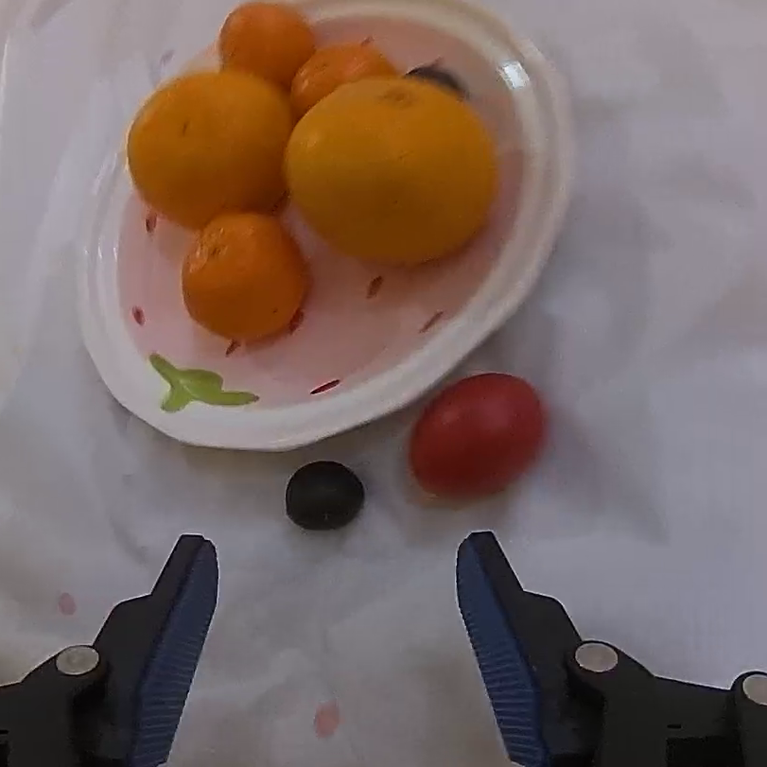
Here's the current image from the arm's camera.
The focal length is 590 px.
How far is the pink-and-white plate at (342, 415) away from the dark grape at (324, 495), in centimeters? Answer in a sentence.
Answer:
The real-world distance between the pink-and-white plate at (342, 415) and the dark grape at (324, 495) is approximately 2.6 cm.
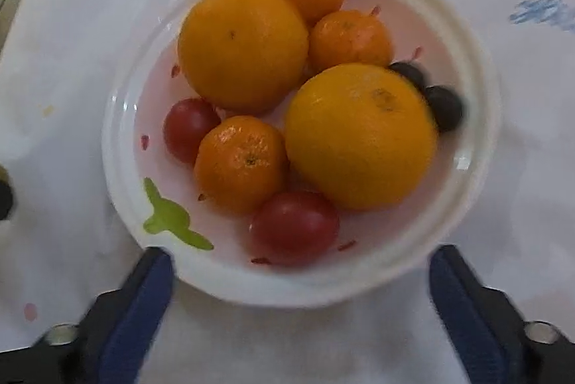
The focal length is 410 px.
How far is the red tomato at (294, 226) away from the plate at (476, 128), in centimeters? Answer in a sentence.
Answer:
The real-world distance between the red tomato at (294, 226) and the plate at (476, 128) is approximately 9.0 cm.
